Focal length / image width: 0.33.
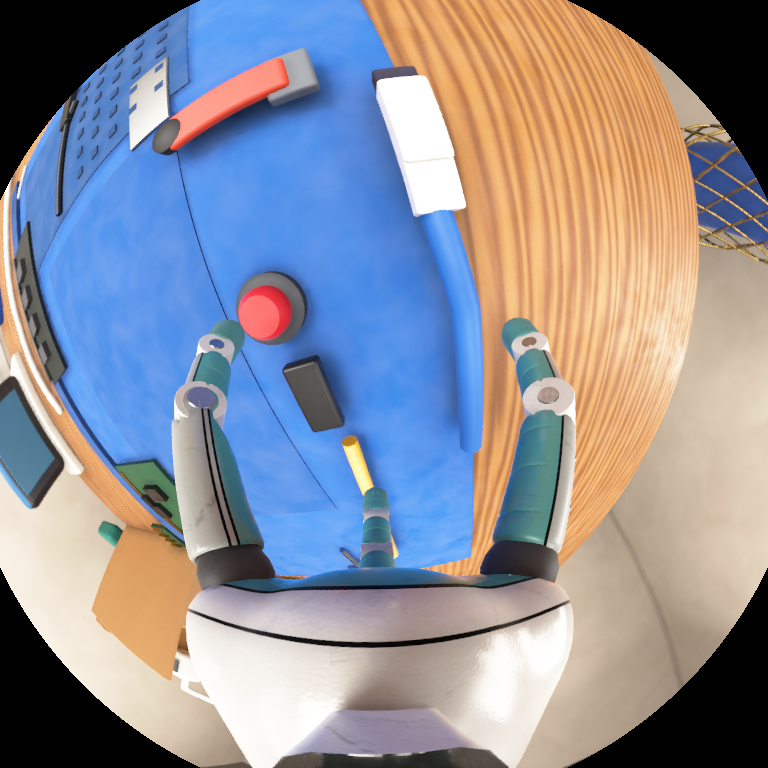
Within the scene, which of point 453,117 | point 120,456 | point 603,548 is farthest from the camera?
point 603,548

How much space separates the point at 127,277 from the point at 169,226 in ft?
0.232

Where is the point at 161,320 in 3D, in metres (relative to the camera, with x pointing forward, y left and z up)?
(0.157, 0.191, 0.055)

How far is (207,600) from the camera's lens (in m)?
0.026

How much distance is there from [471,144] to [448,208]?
3.15 inches

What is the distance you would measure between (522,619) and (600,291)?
267 millimetres

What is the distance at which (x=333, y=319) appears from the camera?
0.567 ft

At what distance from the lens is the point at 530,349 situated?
3.49 inches

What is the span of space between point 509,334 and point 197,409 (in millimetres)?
124

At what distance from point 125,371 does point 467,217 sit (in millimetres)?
355

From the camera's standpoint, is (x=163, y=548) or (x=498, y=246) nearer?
(x=498, y=246)

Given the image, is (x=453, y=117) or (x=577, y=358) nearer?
(x=453, y=117)

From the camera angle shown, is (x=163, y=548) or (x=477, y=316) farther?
(x=163, y=548)

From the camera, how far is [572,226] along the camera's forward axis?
14.3 cm

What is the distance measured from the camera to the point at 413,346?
18.6cm

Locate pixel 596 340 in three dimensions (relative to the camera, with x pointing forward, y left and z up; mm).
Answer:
(197, -218, 45)

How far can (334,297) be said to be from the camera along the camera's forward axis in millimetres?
165

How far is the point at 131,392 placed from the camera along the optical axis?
190mm

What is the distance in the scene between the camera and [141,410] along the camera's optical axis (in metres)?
0.203

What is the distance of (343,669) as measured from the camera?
0.014 meters

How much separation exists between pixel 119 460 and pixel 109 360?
230 millimetres

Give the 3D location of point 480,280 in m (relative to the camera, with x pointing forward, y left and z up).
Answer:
(0.171, -0.072, 0.077)

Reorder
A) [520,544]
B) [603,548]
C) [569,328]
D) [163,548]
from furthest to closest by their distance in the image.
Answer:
[603,548]
[163,548]
[569,328]
[520,544]
